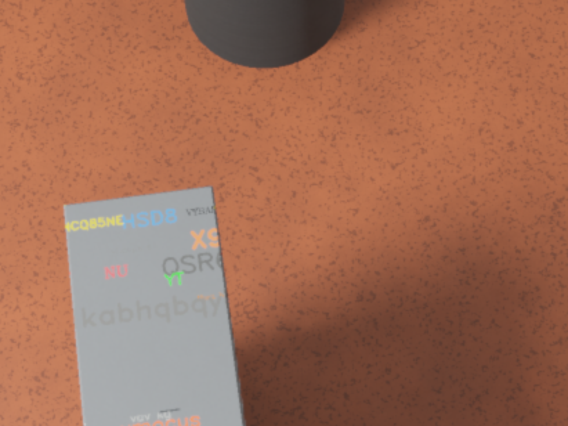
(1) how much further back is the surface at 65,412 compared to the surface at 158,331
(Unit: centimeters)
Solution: Along the optical axis, the surface at 65,412 is offset behind the surface at 158,331 by 19.8 cm.
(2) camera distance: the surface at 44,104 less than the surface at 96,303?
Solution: no
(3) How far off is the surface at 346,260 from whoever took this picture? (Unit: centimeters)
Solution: The surface at 346,260 is at a depth of 82.4 cm.
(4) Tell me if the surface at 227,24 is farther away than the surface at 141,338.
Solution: yes
